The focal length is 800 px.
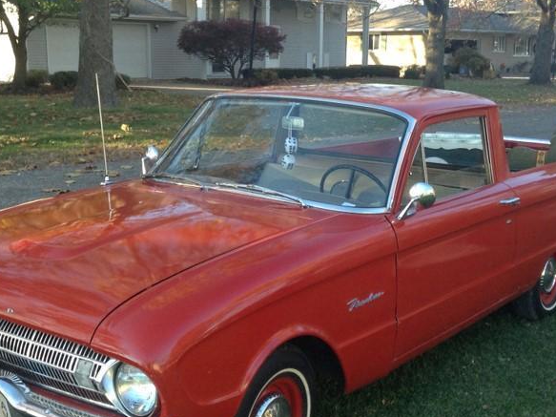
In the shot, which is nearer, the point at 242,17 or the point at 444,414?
the point at 444,414

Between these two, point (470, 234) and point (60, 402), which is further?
point (470, 234)

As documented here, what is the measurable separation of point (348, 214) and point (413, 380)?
118 centimetres

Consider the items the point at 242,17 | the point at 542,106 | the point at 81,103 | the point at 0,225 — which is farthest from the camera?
the point at 242,17

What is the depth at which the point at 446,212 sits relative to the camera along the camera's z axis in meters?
3.98

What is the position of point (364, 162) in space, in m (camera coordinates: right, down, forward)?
(0.43, -0.23, 3.96)

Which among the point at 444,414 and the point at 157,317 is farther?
the point at 444,414

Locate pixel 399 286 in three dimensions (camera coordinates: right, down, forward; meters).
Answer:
(0.55, 0.36, 3.63)

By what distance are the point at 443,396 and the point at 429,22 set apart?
2138 centimetres

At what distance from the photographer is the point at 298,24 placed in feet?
116

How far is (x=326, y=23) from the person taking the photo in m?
36.3

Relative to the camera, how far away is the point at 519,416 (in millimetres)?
3882

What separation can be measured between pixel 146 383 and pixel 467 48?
41.5 meters

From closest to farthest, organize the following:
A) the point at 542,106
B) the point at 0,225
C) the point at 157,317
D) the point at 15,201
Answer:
the point at 157,317
the point at 0,225
the point at 15,201
the point at 542,106

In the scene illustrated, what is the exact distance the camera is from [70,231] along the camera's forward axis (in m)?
3.41

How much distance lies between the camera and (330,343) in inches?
128

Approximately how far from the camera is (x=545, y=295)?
17.5 ft

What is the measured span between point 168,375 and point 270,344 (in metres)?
0.49

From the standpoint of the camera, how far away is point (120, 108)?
17.1 m

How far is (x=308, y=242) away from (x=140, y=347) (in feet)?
3.08

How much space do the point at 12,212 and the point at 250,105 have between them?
137cm

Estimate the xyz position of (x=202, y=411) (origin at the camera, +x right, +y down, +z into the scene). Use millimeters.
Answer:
(-255, 689, 2711)

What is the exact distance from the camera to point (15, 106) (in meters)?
17.7
